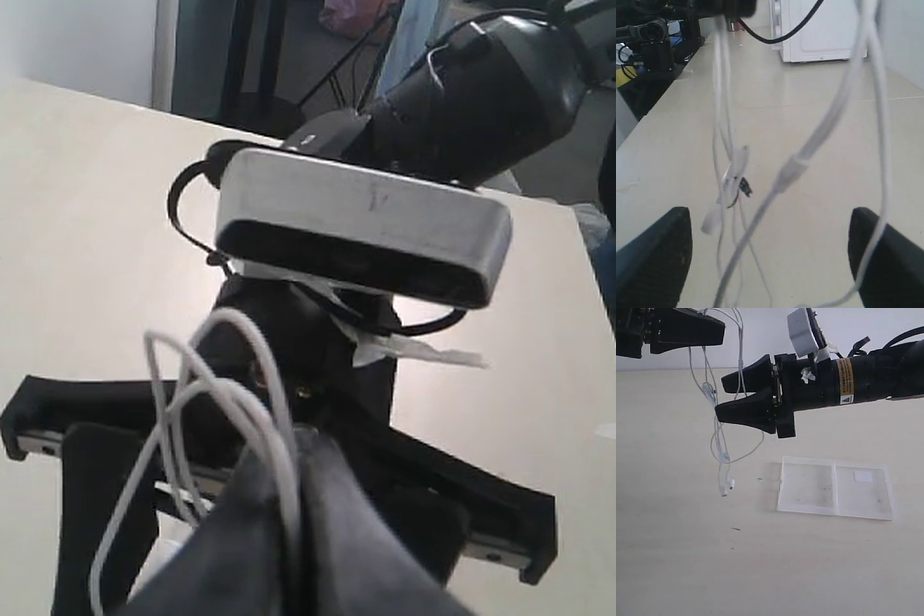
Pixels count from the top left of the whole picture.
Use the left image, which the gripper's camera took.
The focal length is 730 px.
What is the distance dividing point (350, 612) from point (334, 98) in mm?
3132

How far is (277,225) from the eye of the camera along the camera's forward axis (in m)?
0.185

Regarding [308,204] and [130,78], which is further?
[130,78]

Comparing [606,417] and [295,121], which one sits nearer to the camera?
[606,417]

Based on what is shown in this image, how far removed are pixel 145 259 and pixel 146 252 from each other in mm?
13

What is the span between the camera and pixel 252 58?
9.146 ft

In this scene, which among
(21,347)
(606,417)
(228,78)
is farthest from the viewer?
(228,78)

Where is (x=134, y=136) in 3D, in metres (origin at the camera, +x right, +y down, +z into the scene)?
(-0.201, -0.199, 0.840)

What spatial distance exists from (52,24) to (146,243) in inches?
17.80

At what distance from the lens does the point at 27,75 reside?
91.3cm

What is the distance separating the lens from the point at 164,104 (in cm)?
151.8

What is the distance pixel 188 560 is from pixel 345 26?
3.676 m

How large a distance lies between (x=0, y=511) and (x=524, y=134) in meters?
0.362

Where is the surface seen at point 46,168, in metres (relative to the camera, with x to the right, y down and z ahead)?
(-0.269, -0.143, 0.748)

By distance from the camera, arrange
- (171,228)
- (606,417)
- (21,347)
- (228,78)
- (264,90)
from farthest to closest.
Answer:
(264,90) → (228,78) → (171,228) → (606,417) → (21,347)

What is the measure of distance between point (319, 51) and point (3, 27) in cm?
278.9

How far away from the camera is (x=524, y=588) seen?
0.466 meters

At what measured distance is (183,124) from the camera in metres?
0.889

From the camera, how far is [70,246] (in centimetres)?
65.3

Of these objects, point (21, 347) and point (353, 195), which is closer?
point (353, 195)

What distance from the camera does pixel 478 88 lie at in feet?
0.890

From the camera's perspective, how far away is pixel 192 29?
10.294ft

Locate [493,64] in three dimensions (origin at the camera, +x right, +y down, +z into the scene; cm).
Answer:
(6.8, -8.9, 26.9)
